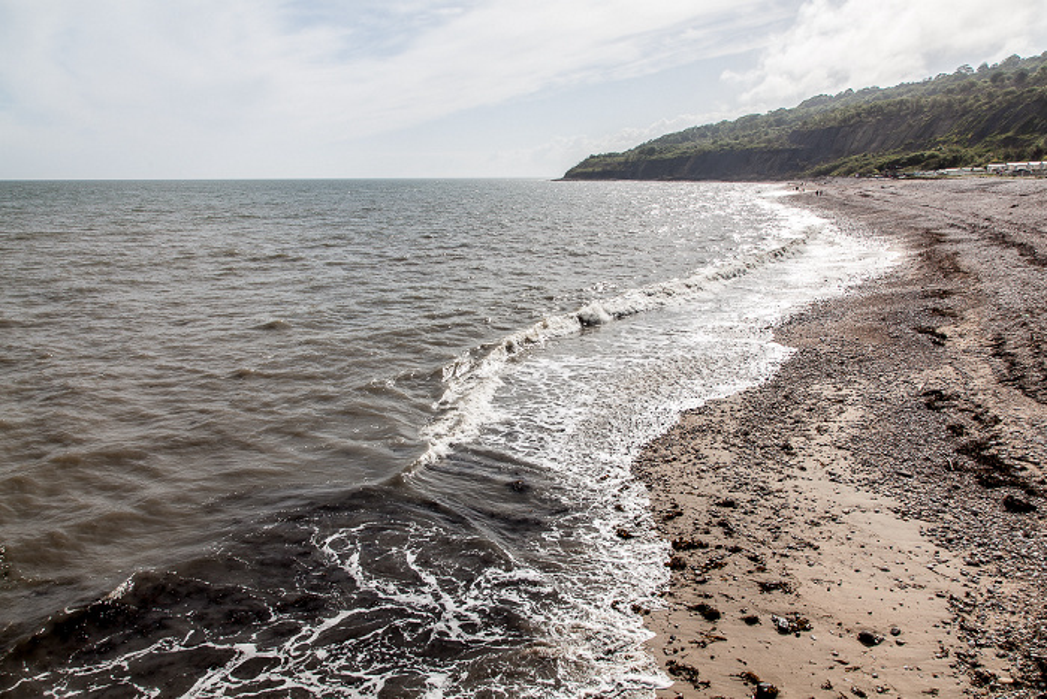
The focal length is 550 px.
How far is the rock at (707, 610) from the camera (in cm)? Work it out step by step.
Edges: (694, 604), (719, 618)
Physical span ≈ 30.1 cm
Span in the image = √((719 - 694)² + (618 - 604)²) = 29 px
Distance from the camera = focal length × physical span / span in the image = 550 × 30.1 / 29 = 570.9 cm
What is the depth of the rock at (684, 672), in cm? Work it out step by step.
Edges: (666, 662), (698, 679)
Physical span ≈ 34.6 cm
Span in the image = √((698 - 666)² + (679 - 662)²) = 36 px
Distance from the camera = focal length × physical span / span in the image = 550 × 34.6 / 36 = 528.6 cm
